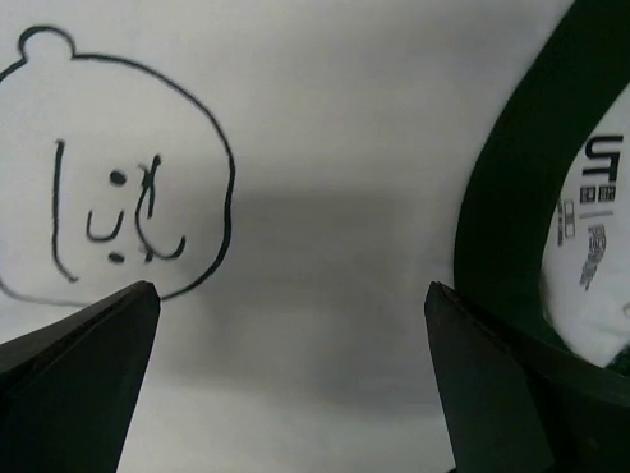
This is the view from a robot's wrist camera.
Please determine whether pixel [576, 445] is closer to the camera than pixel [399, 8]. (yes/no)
Yes.
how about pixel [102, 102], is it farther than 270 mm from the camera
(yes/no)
No.
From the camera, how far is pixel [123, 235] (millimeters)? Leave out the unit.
166
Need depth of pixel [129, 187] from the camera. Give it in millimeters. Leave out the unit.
158
